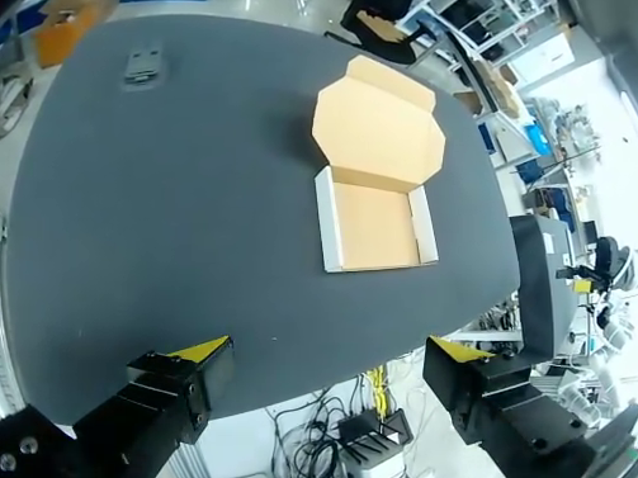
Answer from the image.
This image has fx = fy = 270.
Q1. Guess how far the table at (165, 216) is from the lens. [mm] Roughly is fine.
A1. 281 mm.

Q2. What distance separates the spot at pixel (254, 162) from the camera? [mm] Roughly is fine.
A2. 353 mm.

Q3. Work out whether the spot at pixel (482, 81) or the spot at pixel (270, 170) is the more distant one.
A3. The spot at pixel (482, 81).

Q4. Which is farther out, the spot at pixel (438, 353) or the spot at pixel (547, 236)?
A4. The spot at pixel (547, 236).

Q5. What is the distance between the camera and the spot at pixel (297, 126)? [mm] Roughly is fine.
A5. 403 mm.

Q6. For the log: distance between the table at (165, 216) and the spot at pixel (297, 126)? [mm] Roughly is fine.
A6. 245 mm.

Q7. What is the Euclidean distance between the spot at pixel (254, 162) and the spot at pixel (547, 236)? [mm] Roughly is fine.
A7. 1394 mm.

